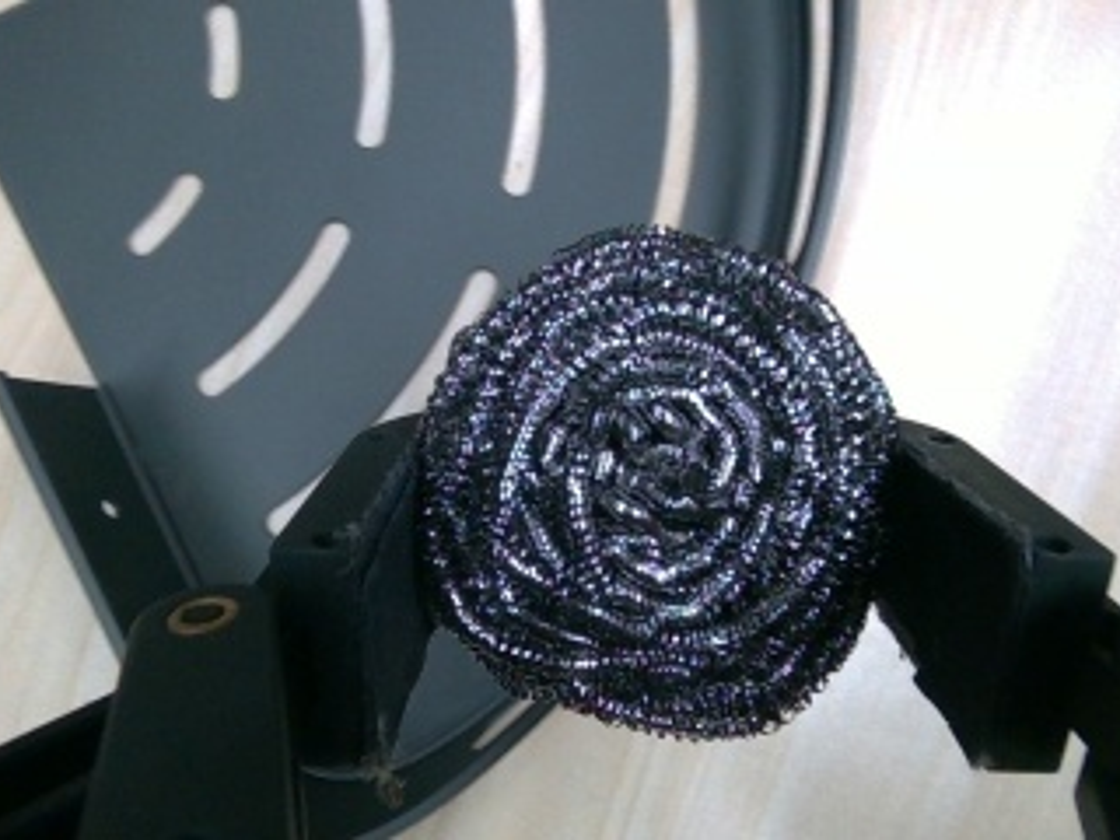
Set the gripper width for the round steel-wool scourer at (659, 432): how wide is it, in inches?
My estimate is 2.1 in.

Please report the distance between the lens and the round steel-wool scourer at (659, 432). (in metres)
Around 0.083 m.

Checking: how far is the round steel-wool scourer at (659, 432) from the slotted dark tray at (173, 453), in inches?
Approximately 6.3 in.

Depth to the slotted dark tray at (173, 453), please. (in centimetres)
Its depth is about 19.5 cm.

